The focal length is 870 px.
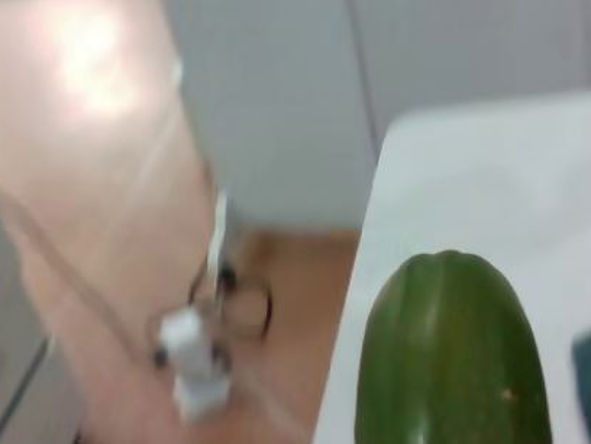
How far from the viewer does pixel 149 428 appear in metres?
1.56

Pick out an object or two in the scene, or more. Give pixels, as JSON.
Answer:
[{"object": "cucumber", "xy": [457, 417]}]

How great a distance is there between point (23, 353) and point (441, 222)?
2.995ft

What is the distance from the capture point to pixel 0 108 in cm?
271.9

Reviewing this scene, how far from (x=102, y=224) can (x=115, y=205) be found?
0.07 metres

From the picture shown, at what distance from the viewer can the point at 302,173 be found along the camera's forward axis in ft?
5.58

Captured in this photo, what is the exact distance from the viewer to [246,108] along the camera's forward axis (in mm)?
1626

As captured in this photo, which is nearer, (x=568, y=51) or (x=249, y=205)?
(x=568, y=51)

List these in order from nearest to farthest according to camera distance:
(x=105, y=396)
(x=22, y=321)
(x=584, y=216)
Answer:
(x=584, y=216) → (x=22, y=321) → (x=105, y=396)

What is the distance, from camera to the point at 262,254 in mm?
1883

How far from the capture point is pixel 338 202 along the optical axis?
1.73 metres

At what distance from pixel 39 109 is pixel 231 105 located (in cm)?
124.4

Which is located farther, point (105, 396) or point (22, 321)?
point (105, 396)

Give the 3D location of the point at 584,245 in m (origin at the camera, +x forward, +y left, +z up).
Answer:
(0.562, -0.180, -0.015)

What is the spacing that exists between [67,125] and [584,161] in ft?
6.97

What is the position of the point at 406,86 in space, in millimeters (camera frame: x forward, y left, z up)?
(1522, -190, 234)

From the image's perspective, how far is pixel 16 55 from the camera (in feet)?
9.90

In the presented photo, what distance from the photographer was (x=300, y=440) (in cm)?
147.4
